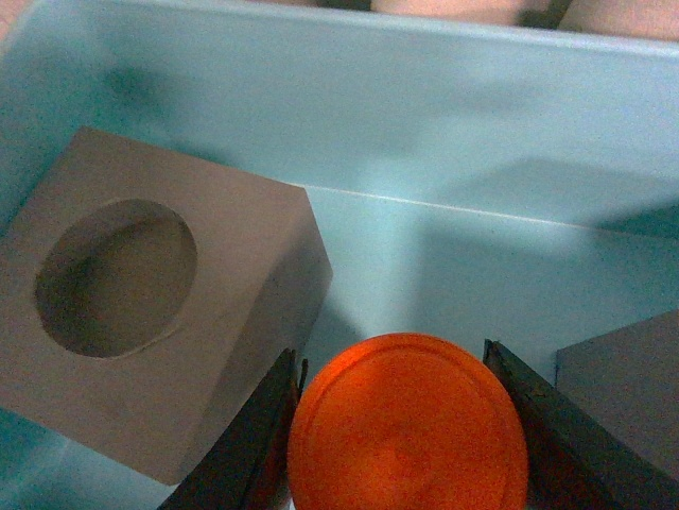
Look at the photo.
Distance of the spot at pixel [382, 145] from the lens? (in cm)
18.2

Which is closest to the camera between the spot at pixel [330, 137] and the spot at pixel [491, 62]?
spot at pixel [491, 62]

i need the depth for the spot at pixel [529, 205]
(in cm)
20.1

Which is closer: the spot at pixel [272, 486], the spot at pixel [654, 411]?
spot at pixel [272, 486]

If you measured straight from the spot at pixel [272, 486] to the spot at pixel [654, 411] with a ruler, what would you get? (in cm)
10.5

